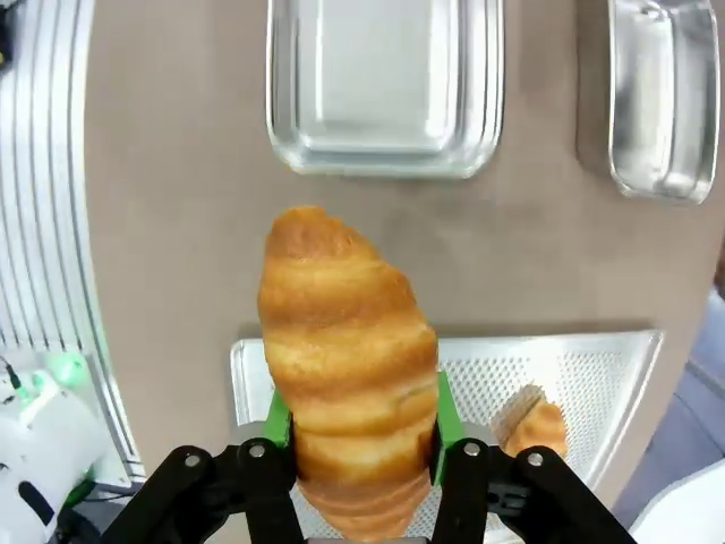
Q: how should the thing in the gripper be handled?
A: hold it with a light grip so the flaky crust doesn't get crushed.
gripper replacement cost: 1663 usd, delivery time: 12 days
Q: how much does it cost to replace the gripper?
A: 1663 usd
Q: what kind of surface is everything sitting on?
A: a plain brownish-beige tabletop
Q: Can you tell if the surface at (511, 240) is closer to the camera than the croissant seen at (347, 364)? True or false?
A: False
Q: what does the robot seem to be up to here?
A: it looks like it's moving pastries to or from a tray with its gripper.
